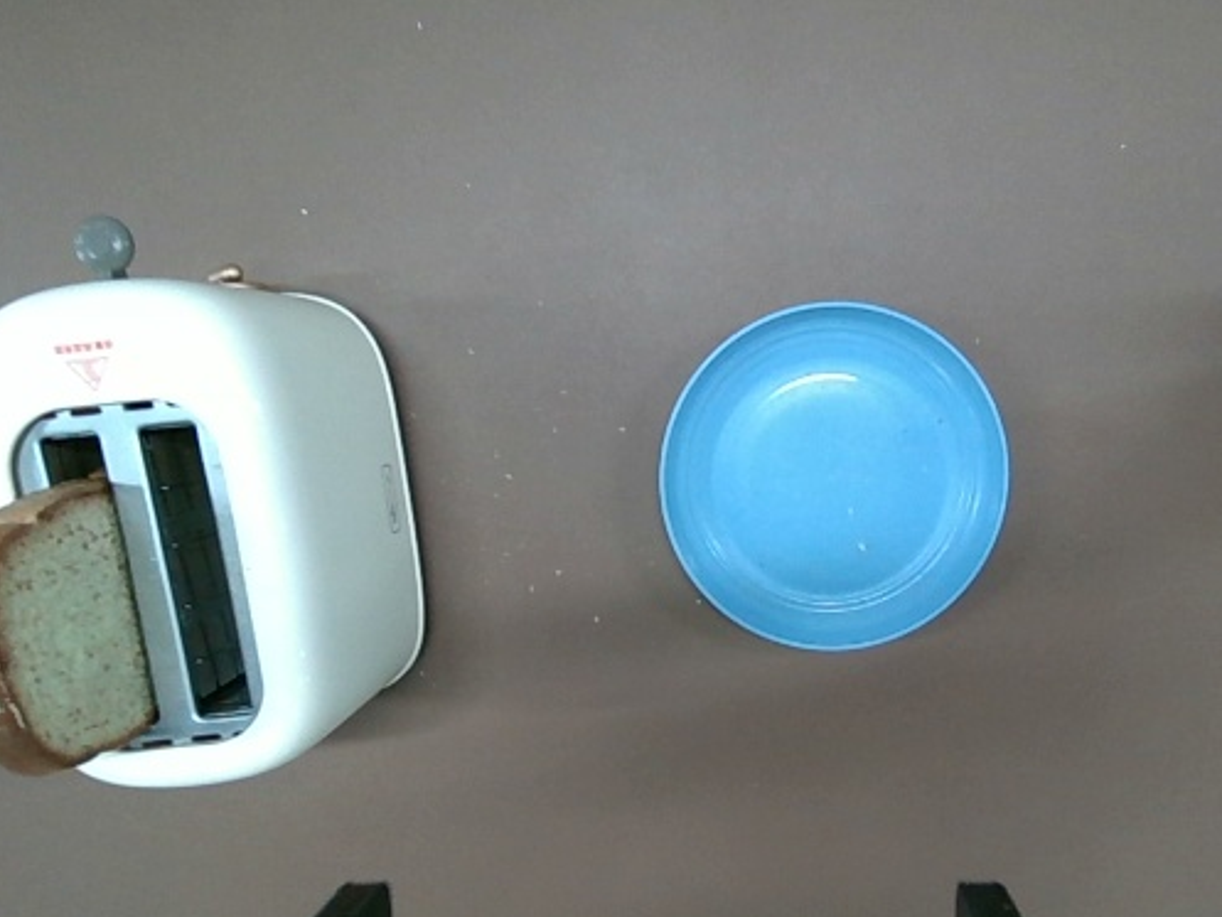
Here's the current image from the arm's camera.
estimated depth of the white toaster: 42.5 cm
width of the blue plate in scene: 19.9 cm
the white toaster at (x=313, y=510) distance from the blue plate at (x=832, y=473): 28.0 cm
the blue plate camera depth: 55.8 cm
